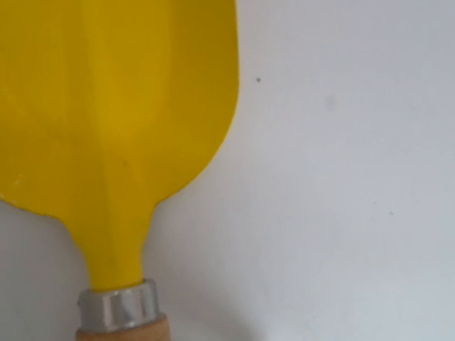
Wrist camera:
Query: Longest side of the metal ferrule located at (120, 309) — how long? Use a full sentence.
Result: The span of the metal ferrule located at (120, 309) along its longest direction is 1.6 centimeters.
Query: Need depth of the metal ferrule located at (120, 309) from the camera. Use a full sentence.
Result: The photo places the metal ferrule located at (120, 309) at a depth of 7.5 centimeters.
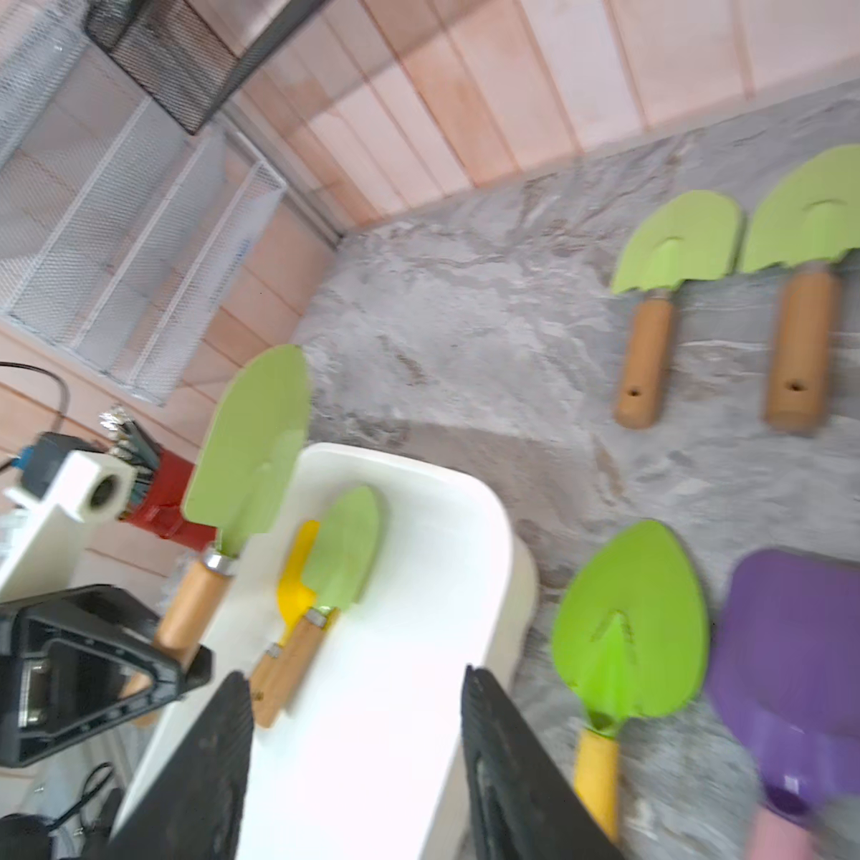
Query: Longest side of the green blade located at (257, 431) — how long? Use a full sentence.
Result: The span of the green blade located at (257, 431) along its longest direction is 9.5 centimeters.
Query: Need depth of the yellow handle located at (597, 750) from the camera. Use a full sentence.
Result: The photo places the yellow handle located at (597, 750) at a depth of 22.7 centimeters.
